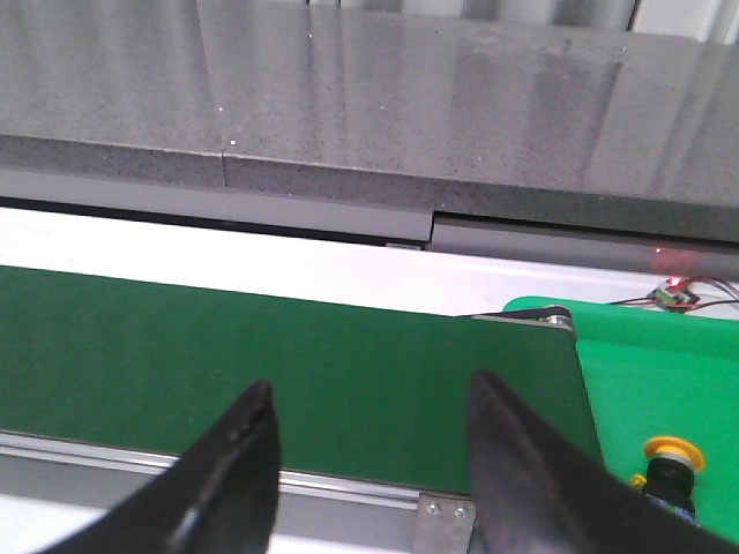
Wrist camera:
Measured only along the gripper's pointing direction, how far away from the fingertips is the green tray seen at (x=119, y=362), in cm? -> 23.9 centimetres
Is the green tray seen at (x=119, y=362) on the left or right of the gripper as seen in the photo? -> Left
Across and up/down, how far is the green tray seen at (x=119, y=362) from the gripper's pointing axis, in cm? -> 17.1 centimetres to the left / 12.7 centimetres down
